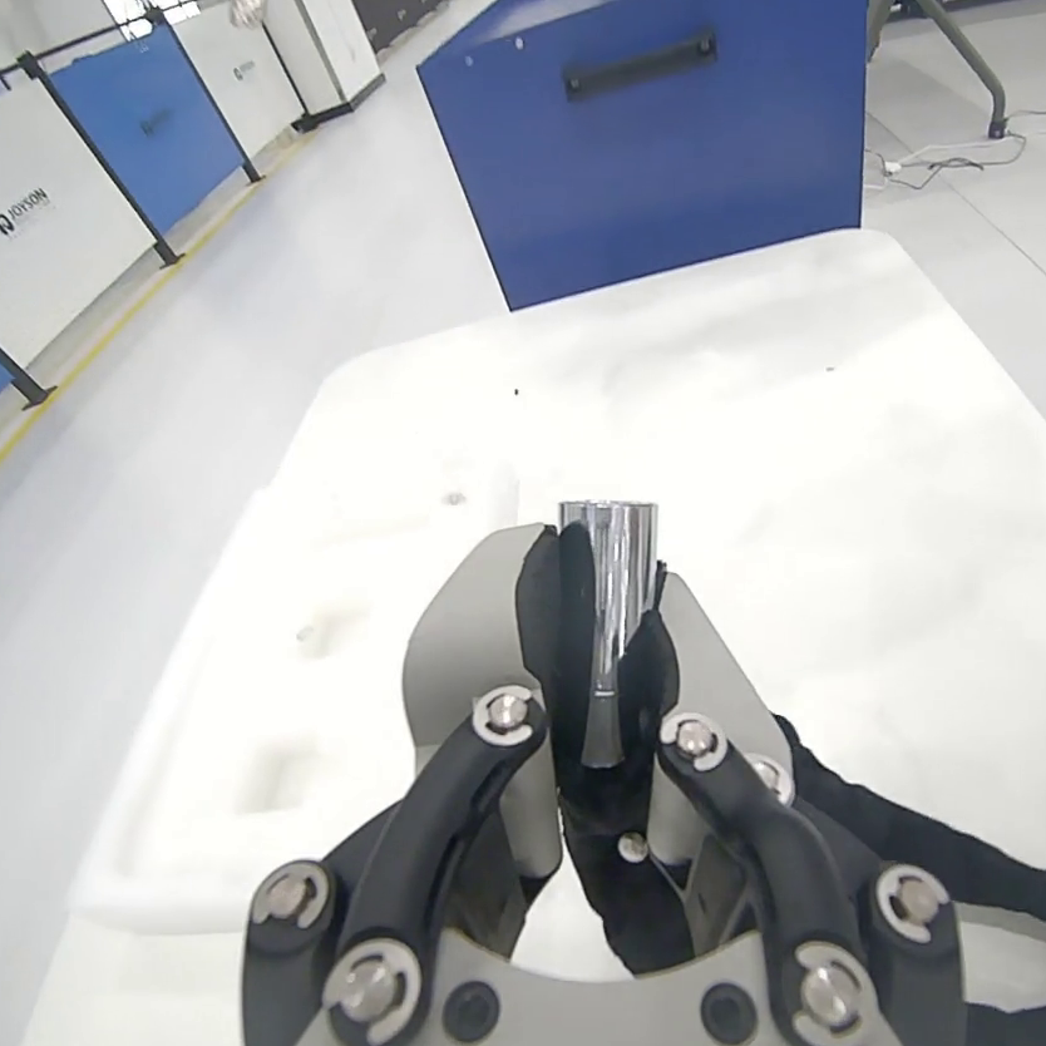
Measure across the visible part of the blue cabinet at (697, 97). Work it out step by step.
Actual span ≈ 40.3 cm
Edge pixels: (450, 157), (865, 57)
Span in the image = √((865 - 450)² + (157 - 57)²) = 427 px
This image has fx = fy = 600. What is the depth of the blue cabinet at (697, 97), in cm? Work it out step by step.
Distance = focal length × actual span / span in the image = 600 × 40.3 / 427 = 56.6 cm
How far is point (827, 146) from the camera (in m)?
0.57
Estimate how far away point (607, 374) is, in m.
0.52
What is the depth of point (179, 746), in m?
0.34
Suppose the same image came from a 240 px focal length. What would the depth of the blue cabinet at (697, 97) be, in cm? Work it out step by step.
Distance = focal length × actual span / span in the image = 240 × 40.3 / 427 = 22.7 cm
